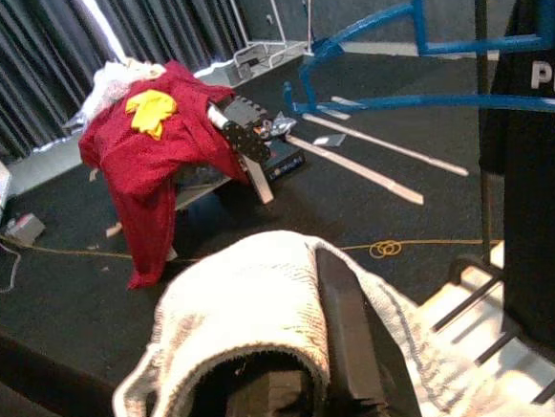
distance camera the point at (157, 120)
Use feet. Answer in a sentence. I'd estimate 4.3 ft.
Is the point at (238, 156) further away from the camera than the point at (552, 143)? Yep
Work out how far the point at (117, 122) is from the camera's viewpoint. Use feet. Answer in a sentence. It's about 4.4 ft away.
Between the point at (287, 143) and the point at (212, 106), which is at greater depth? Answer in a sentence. The more distant is the point at (287, 143).
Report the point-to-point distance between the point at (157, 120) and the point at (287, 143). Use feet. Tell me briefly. About 2.4 ft.
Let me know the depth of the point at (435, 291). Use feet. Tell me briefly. Roughly 3.3 ft from the viewpoint.
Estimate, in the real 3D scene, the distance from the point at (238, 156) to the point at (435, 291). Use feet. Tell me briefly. About 2.3 ft, straight-line.
